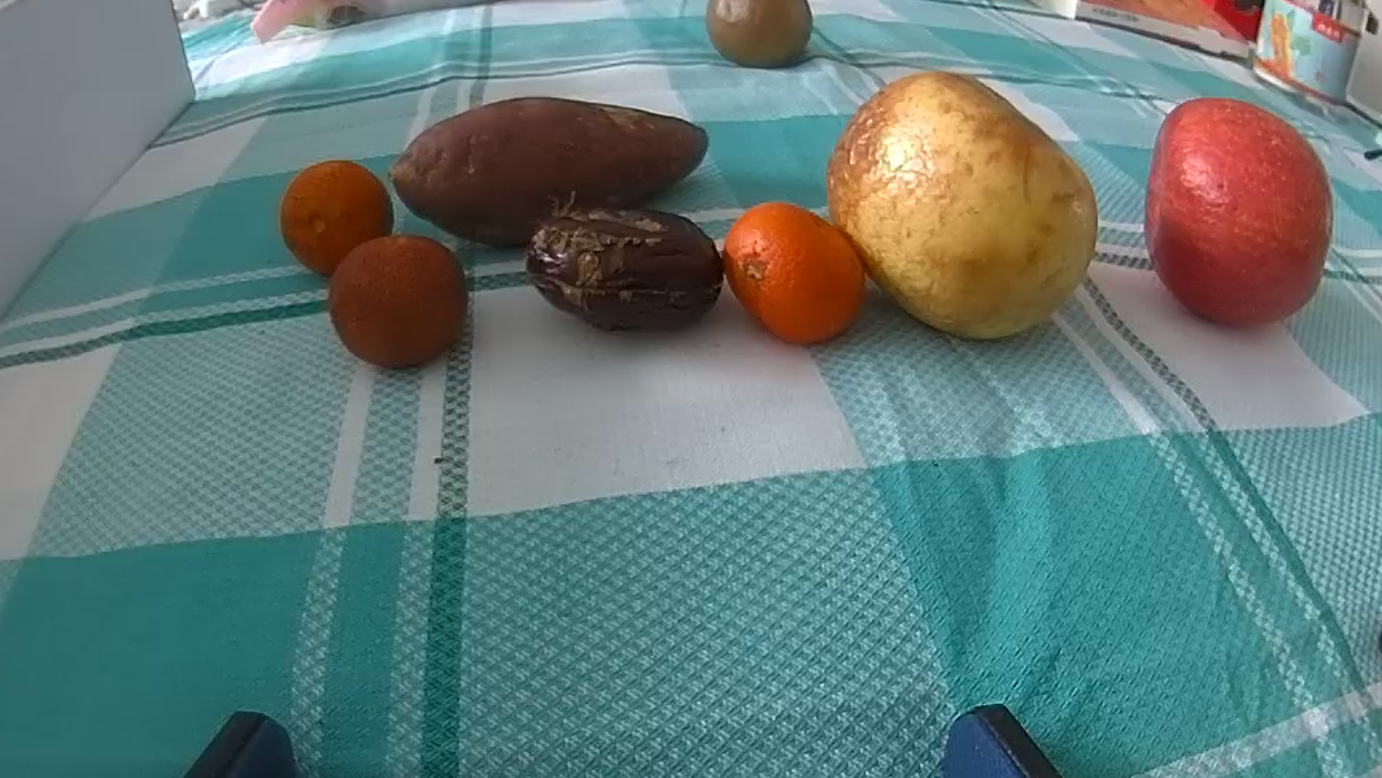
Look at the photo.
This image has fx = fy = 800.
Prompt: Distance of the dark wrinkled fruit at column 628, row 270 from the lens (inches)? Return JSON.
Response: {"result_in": 6.6}

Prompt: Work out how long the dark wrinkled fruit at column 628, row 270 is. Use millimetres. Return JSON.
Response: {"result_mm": 43}

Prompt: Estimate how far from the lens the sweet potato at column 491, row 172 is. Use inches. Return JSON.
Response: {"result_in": 7.4}

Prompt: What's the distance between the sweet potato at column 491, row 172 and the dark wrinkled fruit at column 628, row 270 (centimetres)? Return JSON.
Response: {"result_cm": 5.2}

